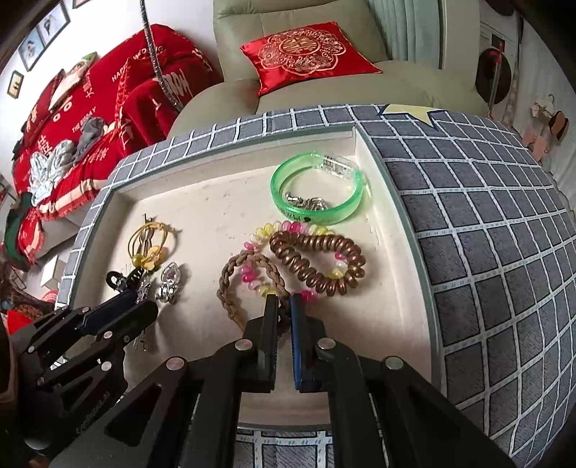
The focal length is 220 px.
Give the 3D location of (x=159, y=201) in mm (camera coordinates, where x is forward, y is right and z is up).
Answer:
(222, -140, 51)

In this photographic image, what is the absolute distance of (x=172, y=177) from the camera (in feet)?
0.694

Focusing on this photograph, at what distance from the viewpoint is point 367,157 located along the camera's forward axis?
161mm

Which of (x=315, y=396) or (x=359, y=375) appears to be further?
(x=315, y=396)

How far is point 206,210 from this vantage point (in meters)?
0.195

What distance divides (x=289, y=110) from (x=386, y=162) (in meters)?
0.166

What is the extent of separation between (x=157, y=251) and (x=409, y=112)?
350 millimetres

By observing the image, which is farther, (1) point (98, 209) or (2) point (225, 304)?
(1) point (98, 209)

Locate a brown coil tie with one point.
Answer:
(317, 281)

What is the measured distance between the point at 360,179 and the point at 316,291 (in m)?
0.095

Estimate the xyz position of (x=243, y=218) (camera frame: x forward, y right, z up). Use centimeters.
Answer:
(18.0, -3.2, 2.2)

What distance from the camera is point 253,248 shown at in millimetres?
157

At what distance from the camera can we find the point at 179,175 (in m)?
0.211

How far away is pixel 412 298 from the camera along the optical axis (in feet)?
0.354

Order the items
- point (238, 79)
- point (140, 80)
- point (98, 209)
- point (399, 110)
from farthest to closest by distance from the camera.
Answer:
point (238, 79) → point (140, 80) → point (98, 209) → point (399, 110)

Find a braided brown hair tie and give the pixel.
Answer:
[230,273]

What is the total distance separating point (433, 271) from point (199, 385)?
15.3 centimetres

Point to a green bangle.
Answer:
(284, 208)

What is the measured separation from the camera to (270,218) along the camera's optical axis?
0.571ft

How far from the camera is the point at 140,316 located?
12.4 cm
